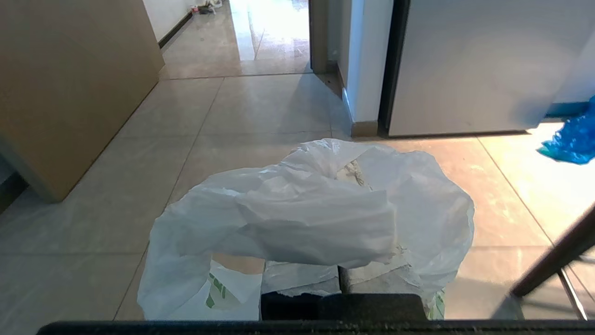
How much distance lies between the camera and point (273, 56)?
2.032 m

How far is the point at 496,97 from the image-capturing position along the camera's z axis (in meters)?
1.147

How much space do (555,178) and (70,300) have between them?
1.584 metres

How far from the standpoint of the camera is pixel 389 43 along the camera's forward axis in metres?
1.054

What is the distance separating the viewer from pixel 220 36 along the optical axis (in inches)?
94.50

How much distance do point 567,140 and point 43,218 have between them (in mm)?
1976

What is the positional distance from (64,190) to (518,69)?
1.723 m

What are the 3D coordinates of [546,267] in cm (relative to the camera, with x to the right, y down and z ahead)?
(56.0, 22.3, 66.2)

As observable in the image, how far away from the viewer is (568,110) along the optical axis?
1.286 meters

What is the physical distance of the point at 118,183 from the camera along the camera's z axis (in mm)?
1153

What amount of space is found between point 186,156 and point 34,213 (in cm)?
55.1

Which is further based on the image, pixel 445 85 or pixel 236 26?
pixel 236 26

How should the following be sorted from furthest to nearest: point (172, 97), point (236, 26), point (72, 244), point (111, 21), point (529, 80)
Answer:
point (236, 26), point (172, 97), point (111, 21), point (529, 80), point (72, 244)

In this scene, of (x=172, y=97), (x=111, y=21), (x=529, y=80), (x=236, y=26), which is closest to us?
(x=529, y=80)

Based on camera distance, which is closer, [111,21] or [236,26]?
[111,21]

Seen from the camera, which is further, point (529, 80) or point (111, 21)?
point (111, 21)

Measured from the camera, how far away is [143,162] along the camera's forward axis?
124.4cm

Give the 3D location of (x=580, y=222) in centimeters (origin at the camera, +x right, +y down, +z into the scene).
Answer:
(55.1, 10.6, 57.3)

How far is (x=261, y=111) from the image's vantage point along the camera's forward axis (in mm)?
1500

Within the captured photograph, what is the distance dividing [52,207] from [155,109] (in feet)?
2.245

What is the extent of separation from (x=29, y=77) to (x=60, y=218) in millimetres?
481

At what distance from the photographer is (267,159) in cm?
121.5

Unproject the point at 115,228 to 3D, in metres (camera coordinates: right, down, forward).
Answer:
(-0.602, 0.199, 0.991)
